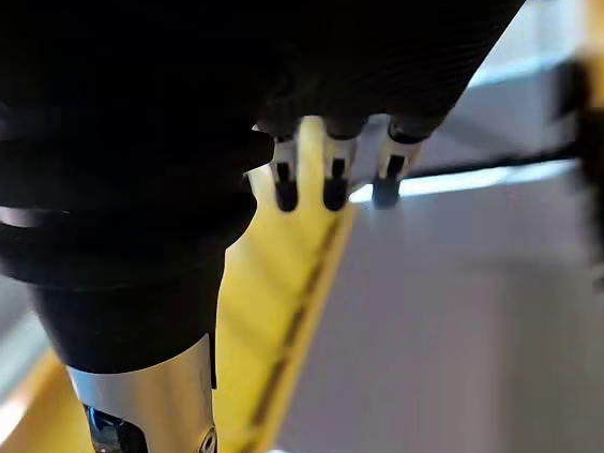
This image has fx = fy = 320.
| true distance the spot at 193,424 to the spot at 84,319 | 49 millimetres. |
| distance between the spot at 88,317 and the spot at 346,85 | 75 millimetres. |
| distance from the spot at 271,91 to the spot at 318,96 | 18 millimetres. |
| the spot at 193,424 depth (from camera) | 92 millimetres. |
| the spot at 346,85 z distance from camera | 74 millimetres. |
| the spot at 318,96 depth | 78 millimetres. |
